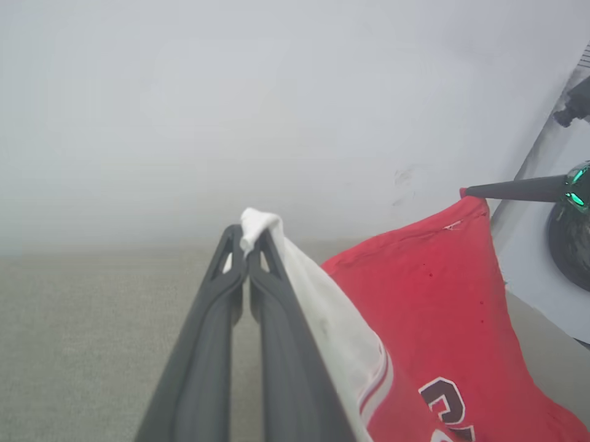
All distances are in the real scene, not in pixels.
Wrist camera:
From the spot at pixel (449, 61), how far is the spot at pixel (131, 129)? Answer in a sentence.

It's about 30.4 inches.

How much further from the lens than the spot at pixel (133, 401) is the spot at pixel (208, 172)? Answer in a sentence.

The spot at pixel (208, 172) sits 16.6 inches further back.

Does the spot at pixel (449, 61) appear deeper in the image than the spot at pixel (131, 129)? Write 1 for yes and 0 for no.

1

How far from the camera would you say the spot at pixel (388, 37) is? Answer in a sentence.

The spot at pixel (388, 37) sits about 26.5 inches away.

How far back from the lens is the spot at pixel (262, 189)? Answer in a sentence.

I'd estimate 29.7 inches.

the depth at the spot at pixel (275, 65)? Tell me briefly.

23.1 inches from the camera.

